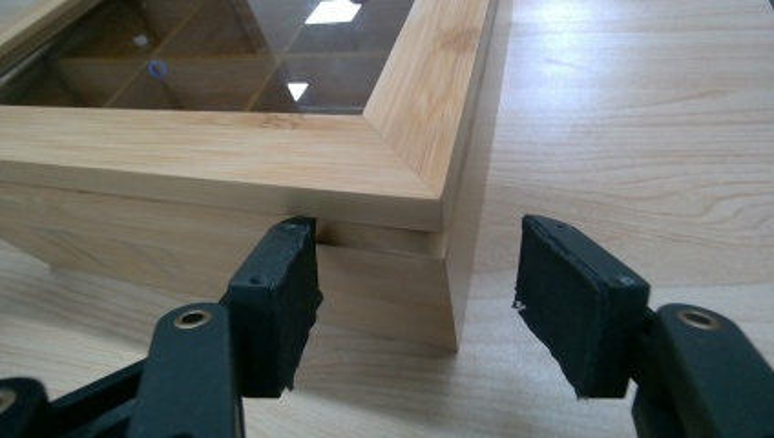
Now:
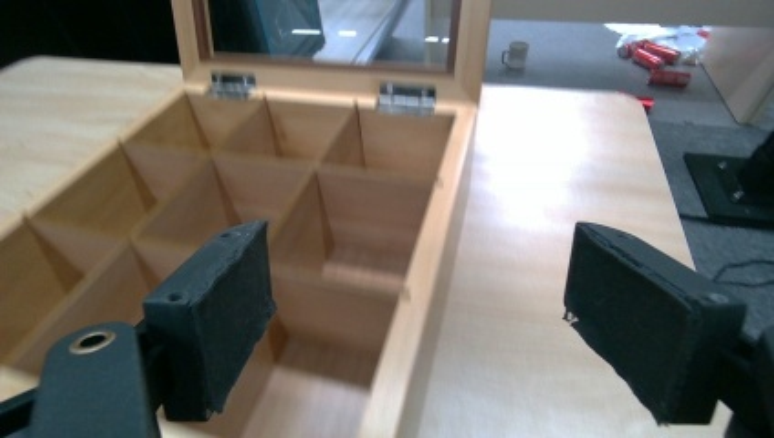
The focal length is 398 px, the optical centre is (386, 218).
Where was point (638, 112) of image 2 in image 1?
out of view
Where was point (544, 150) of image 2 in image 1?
out of view
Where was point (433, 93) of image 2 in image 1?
out of view
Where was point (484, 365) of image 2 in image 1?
[543, 174]
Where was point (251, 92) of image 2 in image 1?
out of view
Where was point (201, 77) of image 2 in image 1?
out of view
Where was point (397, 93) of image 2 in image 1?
out of view
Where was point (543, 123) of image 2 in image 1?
out of view
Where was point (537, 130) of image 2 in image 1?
out of view
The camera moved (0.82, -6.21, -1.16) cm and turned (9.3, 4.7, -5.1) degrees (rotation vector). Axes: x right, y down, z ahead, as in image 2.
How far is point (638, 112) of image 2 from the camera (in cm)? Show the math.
Match in image 1: out of view, so can't triangulate
Depth by eye ≈ 36.4 cm
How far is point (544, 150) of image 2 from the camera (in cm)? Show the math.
Match in image 1: out of view, so can't triangulate
Depth by eye ≈ 33.5 cm
